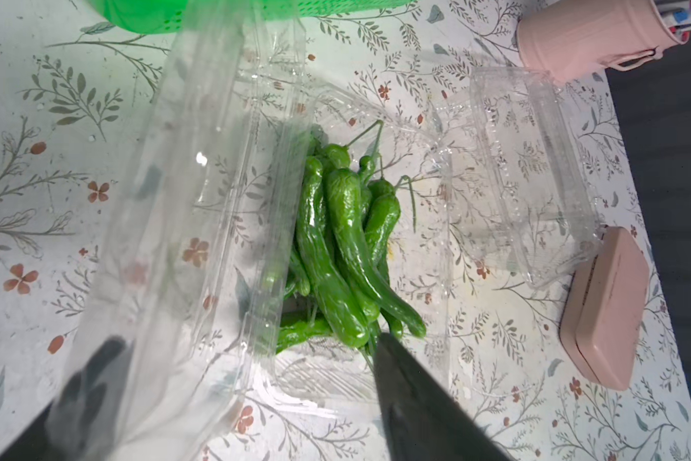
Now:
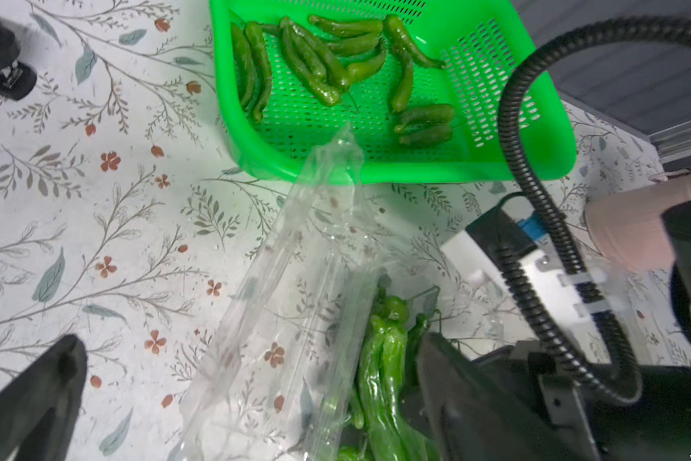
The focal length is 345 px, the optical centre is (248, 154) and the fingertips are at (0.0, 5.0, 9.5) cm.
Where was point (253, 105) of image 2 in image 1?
out of view
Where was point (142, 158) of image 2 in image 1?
out of view
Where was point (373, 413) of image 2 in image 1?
[318, 266]
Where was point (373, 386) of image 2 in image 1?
[314, 238]
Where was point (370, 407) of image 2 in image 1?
[313, 262]
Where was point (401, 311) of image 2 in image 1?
[343, 157]
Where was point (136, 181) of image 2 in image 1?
out of view
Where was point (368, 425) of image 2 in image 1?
[314, 283]
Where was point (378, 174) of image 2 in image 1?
out of view
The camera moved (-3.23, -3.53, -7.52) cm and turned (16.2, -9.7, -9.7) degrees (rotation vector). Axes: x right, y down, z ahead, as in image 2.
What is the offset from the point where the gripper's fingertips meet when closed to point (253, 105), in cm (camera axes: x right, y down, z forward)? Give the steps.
Match in image 1: out of view, so can't triangulate
Estimated depth ≈ 34.3 cm
Right of the camera ≈ 0.5 cm
Down from the camera ≈ -4.6 cm
Offset = (right, down, depth) − fingertips = (0.5, -4.6, 34.3) − (0.0, 5.0, 9.5) = (0.5, -9.6, 24.8) cm
Between the fingers? no
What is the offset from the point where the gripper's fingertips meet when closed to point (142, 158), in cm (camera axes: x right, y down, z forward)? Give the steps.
Match in image 1: out of view, so can't triangulate
Estimated depth ≈ 29.6 cm
Right of the camera = (x − centre x) × depth / focal length = (142 − 248) × 29.6 / 345 = -9.1 cm
Down from the camera = (y − centre y) × depth / focal length = (158 − 154) × 29.6 / 345 = 0.3 cm
Offset = (right, down, depth) − fingertips = (-9.1, 0.3, 29.6) − (0.0, 5.0, 9.5) = (-9.1, -4.7, 20.1) cm
Between the fingers? no
